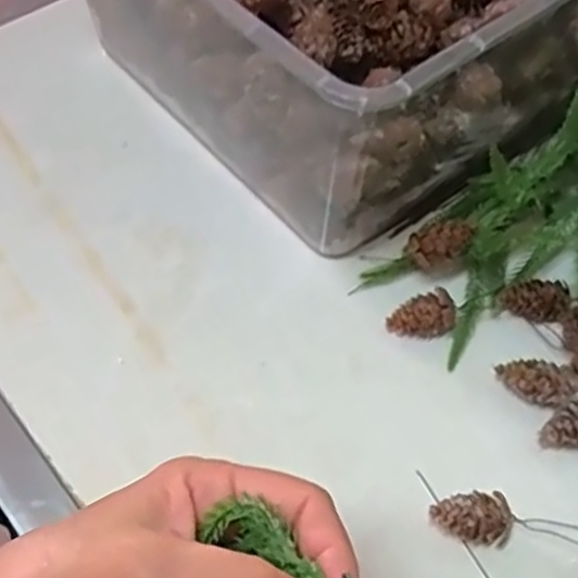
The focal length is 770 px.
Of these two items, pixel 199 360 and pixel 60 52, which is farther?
pixel 60 52

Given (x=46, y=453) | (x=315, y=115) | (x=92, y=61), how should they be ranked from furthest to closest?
(x=92, y=61) > (x=315, y=115) > (x=46, y=453)

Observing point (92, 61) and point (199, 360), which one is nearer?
point (199, 360)

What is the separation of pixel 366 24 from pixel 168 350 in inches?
7.93

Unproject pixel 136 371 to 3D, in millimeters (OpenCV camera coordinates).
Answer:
(-81, 44, 403)

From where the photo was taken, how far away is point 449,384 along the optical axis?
0.41 m

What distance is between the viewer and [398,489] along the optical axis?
0.37m

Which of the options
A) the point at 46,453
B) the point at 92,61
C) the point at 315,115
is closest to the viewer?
the point at 46,453

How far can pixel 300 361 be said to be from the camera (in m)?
0.41

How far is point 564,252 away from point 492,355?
81mm

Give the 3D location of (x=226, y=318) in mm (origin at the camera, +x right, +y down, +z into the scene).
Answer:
(-35, 17, 423)

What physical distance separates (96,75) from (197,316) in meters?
0.21

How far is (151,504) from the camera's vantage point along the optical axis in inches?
9.43

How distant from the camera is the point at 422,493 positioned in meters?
0.37

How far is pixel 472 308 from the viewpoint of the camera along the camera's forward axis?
417 mm

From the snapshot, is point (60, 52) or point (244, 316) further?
point (60, 52)

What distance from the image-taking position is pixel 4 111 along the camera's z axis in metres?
0.51

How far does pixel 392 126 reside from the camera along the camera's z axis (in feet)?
1.28

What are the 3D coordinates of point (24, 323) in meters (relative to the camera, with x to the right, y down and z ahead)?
(-0.144, 0.019, 0.411)

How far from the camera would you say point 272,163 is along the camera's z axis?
16.71 inches

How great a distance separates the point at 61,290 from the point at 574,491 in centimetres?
28.6

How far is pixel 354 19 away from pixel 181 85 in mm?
112

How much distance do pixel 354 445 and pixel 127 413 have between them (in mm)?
117
